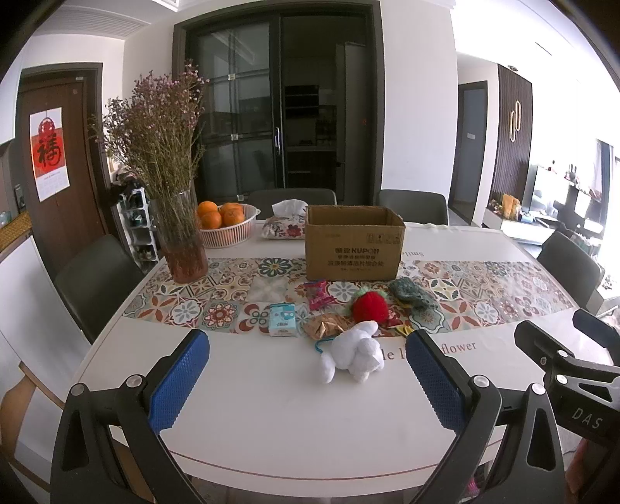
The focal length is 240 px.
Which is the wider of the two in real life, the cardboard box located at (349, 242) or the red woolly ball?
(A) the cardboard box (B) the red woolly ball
(A)
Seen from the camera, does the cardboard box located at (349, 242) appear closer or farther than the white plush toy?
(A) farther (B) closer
(A)
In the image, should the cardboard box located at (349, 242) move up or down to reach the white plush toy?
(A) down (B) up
(A)
